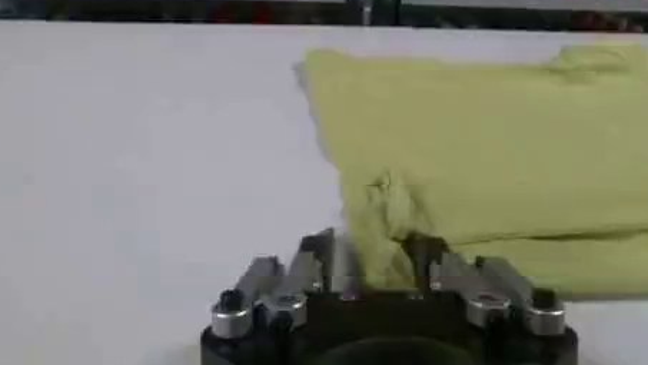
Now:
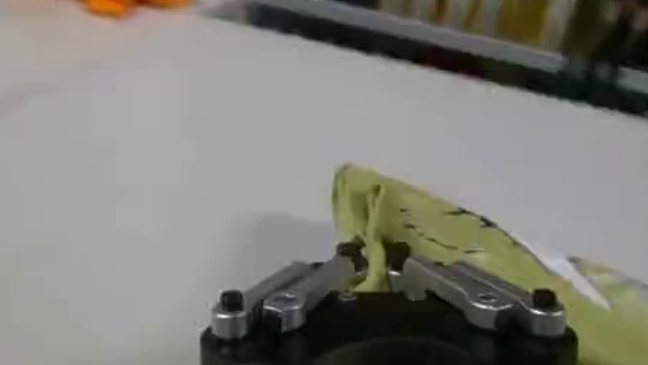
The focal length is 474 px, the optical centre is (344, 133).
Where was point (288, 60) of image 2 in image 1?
out of view
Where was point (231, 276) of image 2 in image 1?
out of view
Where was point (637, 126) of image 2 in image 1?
[393, 37]
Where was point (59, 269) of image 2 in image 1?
out of view
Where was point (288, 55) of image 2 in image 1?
out of view
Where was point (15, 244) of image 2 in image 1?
out of view
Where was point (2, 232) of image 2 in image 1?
out of view
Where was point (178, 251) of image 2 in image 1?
out of view
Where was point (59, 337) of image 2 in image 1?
out of view
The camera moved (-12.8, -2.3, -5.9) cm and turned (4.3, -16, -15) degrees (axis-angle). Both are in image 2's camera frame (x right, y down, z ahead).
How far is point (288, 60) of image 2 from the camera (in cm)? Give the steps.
In image 1: out of view, so can't triangulate
Estimated depth ≈ 53.0 cm
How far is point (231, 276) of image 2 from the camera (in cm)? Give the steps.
In image 1: out of view, so can't triangulate
Estimated depth ≈ 24.4 cm
